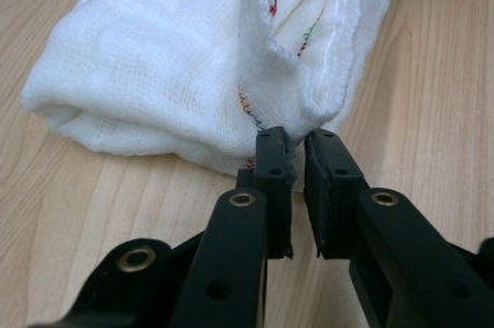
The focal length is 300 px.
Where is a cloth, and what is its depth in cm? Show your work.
Location: (170, 72)
Edges: (25, 84), (356, 84)
Size in the image = 356 - 25 = 331 px
True size ≈ 13.5 cm
Distance from the camera = focal length * true size / size in the image = 300 * 13.5 / 331 = 12.2 cm
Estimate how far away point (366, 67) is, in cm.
14.5
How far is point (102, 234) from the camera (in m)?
0.120
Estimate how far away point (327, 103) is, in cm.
10.1
